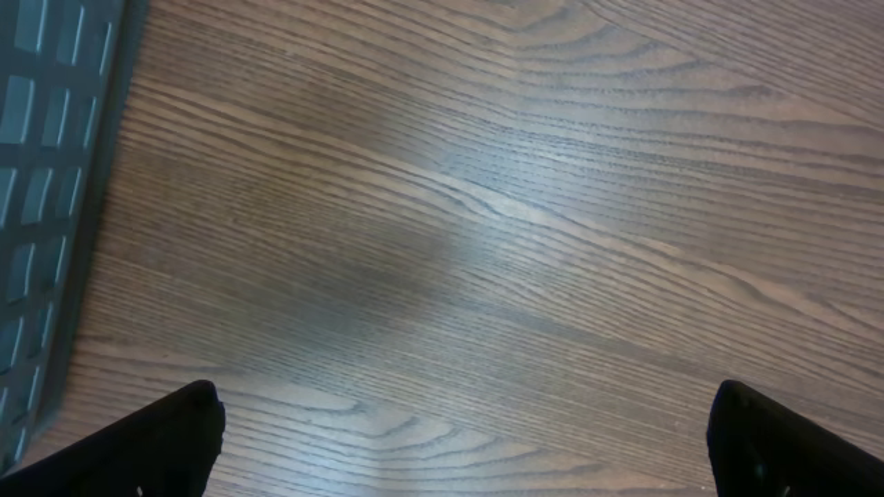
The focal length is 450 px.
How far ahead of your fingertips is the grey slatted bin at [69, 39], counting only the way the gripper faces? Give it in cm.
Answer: 13.8 centimeters.
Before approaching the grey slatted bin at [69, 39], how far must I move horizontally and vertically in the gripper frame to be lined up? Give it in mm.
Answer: 159 millimeters to the left, 70 millimeters up.
